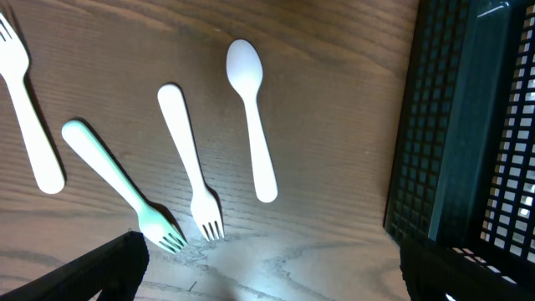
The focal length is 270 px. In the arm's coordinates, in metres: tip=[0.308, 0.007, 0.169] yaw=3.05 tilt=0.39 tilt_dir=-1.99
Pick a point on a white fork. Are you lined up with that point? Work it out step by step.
White fork: pixel (205, 208)
Where the gripper would land: (245, 168)
Offset right in the image: about -0.040 m
Offset up in the image: about -0.040 m
Image right, in the arm's axes = (cos(yaw), sin(yaw)) = (cos(3.05), sin(3.05)) = (-0.996, 0.091)
Image up, in the arm's axes = (-sin(yaw), cos(yaw)) = (-0.091, -0.996)
Move = offset right * image right + offset up * image up = -0.040 * (-0.996, 0.091) + (-0.040) * (-0.091, -0.996) = (0.043, 0.036) m
New position = tip + move = (0.308, 0.007) + (0.043, 0.036) = (0.351, 0.043) m
Length of the move = sqrt(0.043^2 + 0.036^2) = 0.056 m
Lined up (within 0.02 m)? 0.056 >= 0.02, so no
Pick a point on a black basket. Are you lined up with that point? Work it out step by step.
Black basket: pixel (461, 193)
Where the gripper would land: (245, 168)
Offset right in the image: about 0.241 m
Offset up in the image: about -0.029 m
Image right, in the arm's axes = (cos(yaw), sin(yaw)) = (cos(3.05), sin(3.05)) = (-0.996, 0.091)
Image up, in the arm's axes = (-sin(yaw), cos(yaw)) = (-0.091, -0.996)
Move = offset right * image right + offset up * image up = 0.241 * (-0.996, 0.091) + (-0.029) * (-0.091, -0.996) = (-0.237, 0.051) m
New position = tip + move = (0.308, 0.007) + (-0.237, 0.051) = (0.071, 0.058) m
Length of the move = sqrt((-0.237)^2 + 0.051^2) = 0.242 m
Lined up (within 0.02 m)? 0.242 >= 0.02, so no
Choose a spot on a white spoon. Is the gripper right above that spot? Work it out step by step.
White spoon: pixel (244, 65)
Where the gripper would land: (245, 168)
Offset right in the image: about -0.001 m
Offset up in the image: about 0.099 m
Image right, in the arm's axes = (cos(yaw), sin(yaw)) = (cos(3.05), sin(3.05)) = (-0.996, 0.091)
Image up, in the arm's axes = (-sin(yaw), cos(yaw)) = (-0.091, -0.996)
Move = offset right * image right + offset up * image up = -0.001 * (-0.996, 0.091) + 0.099 * (-0.091, -0.996) = (-0.008, -0.099) m
New position = tip + move = (0.308, 0.007) + (-0.008, -0.099) = (0.300, -0.092) m
Length of the move = sqrt((-0.008)^2 + (-0.099)^2) = 0.099 m
Lined up (within 0.02 m)? 0.099 >= 0.02, so no
